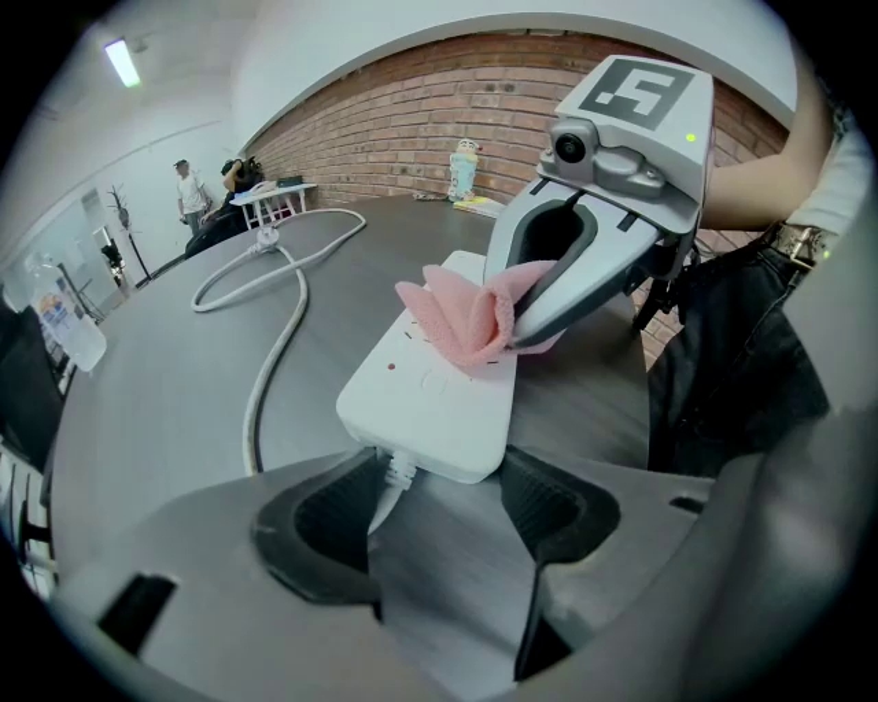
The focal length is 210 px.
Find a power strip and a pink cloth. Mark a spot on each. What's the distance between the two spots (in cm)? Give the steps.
Power strip: pixel (409, 403), depth: about 9.8 cm
Pink cloth: pixel (464, 307), depth: about 12.2 cm
Offset across the image: about 5.9 cm
Depth offset = 12.2 - 9.8 = 2.4 cm
Distance = sqrt(offset across the image^2 + depth offset^2) = sqrt(5.9^2 + 2.4^2) = 6.4 cm
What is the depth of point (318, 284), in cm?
21.7
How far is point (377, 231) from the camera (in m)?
0.36
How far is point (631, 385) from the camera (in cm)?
15.8
